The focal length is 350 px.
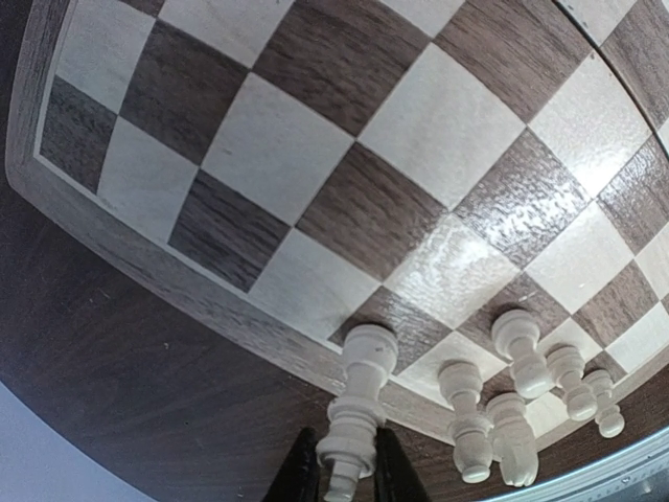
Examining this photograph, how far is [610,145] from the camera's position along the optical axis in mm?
72

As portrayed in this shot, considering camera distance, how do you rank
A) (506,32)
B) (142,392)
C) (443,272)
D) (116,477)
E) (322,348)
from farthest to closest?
1. (116,477)
2. (142,392)
3. (322,348)
4. (443,272)
5. (506,32)

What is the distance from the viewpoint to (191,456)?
24.3 centimetres

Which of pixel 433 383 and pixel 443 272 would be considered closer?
pixel 443 272

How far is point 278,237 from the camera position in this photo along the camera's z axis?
0.10 metres

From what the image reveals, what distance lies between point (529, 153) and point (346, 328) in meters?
0.08

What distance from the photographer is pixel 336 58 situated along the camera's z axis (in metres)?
0.07

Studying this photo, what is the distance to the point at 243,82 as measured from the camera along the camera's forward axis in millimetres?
75

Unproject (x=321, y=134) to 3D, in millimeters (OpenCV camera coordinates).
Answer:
(-6, -30, 81)

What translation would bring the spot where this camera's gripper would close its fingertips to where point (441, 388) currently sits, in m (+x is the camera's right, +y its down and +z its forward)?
(0.034, -0.007, 0.025)

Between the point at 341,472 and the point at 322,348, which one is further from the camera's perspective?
the point at 322,348

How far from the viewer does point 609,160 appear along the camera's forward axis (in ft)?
0.24

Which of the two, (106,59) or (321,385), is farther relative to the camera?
(321,385)

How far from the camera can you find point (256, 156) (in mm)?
85

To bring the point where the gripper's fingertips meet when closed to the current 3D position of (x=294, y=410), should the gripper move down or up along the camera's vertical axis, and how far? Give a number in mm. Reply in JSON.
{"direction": "down", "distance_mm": 31}

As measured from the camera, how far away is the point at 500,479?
0.23m

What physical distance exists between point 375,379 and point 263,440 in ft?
0.50

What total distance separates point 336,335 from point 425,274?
0.04 meters

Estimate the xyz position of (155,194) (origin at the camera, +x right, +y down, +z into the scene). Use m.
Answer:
(-0.056, -0.020, 0.093)

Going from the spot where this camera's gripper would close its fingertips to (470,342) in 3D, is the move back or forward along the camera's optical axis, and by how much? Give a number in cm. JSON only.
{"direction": "forward", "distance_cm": 2.0}

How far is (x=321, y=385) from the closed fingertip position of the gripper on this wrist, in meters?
0.04

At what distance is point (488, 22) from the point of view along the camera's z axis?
6.2 centimetres

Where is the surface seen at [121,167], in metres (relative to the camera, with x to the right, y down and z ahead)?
(-0.067, -0.028, 0.089)

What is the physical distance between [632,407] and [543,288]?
181mm

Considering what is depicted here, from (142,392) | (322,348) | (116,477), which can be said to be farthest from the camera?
(116,477)

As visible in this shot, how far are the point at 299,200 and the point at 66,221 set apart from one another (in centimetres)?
9.1

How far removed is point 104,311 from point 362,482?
0.22m
